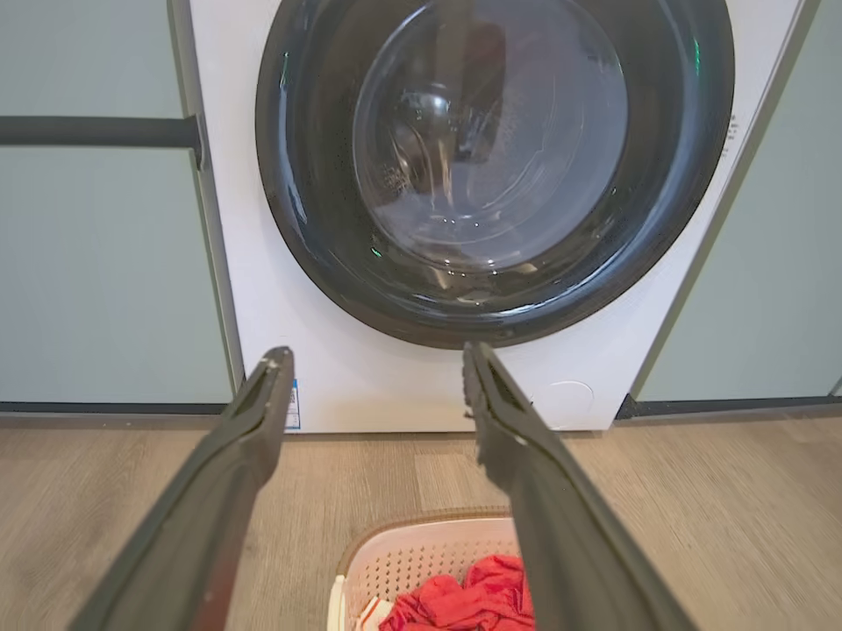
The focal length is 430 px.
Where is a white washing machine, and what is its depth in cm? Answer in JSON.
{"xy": [479, 147], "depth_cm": 48.1}
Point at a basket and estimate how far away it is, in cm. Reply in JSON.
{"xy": [416, 549], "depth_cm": 46.7}
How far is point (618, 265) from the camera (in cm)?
50.7
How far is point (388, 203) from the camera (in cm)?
50.3
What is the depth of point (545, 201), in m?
0.513
